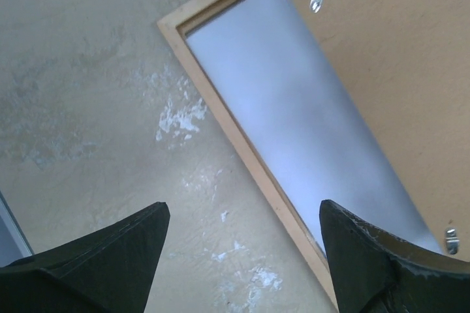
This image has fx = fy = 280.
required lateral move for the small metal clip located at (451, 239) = right
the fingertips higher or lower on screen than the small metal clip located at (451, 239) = higher
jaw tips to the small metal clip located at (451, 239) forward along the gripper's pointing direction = 0.7 inches
